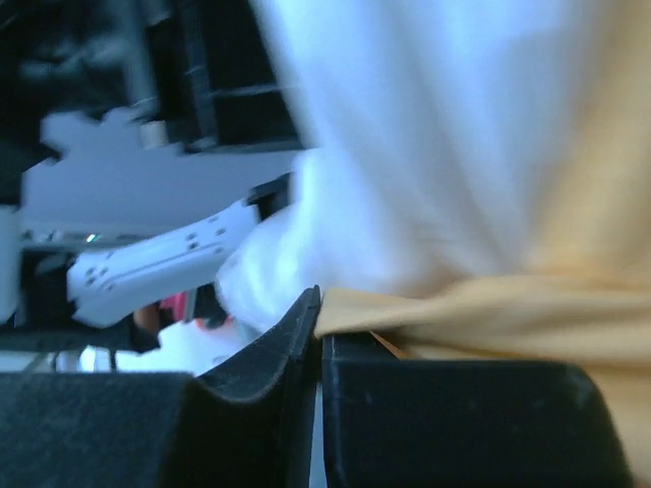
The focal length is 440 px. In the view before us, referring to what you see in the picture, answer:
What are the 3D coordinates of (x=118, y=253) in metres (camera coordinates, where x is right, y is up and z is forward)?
(-0.199, -0.009, 0.432)

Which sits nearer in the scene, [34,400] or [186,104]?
[34,400]

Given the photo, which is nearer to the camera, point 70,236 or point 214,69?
point 214,69

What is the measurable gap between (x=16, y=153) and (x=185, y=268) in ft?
0.656

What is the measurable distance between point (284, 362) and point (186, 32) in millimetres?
143

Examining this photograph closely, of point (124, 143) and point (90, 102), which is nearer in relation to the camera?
point (90, 102)

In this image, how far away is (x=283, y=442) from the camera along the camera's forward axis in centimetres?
6.1

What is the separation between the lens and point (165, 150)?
0.654 meters

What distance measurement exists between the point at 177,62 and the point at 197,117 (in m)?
0.023

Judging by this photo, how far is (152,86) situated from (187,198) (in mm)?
551

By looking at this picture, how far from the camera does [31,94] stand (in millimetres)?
222

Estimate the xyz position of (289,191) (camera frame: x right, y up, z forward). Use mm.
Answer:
(-34, 50, 424)

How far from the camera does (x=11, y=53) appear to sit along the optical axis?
204 millimetres

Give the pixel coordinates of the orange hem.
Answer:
(432,306)

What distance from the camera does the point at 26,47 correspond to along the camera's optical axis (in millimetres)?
202

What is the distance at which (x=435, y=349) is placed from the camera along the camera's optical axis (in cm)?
10.3

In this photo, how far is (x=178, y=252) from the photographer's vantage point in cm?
41.8

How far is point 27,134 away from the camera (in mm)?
235
